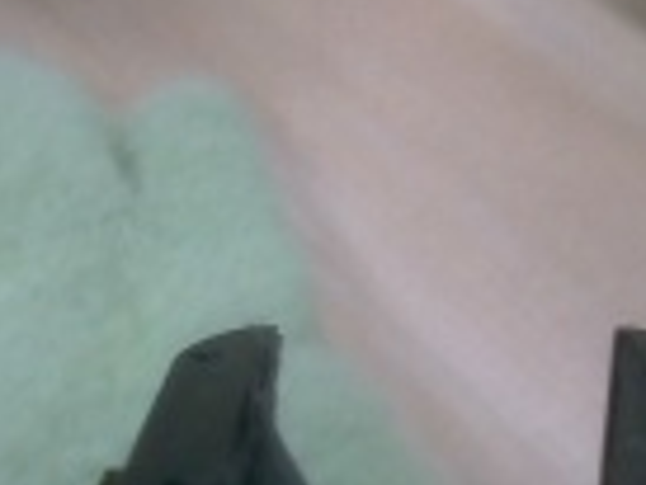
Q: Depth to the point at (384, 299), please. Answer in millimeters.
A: 152 millimeters
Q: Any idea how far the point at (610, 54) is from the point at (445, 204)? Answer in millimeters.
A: 40 millimeters
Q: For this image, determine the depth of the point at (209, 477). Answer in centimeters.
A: 7 centimeters
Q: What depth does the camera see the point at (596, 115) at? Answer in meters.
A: 0.17 meters
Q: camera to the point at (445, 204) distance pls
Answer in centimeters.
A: 16 centimeters
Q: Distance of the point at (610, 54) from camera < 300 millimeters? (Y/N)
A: Y
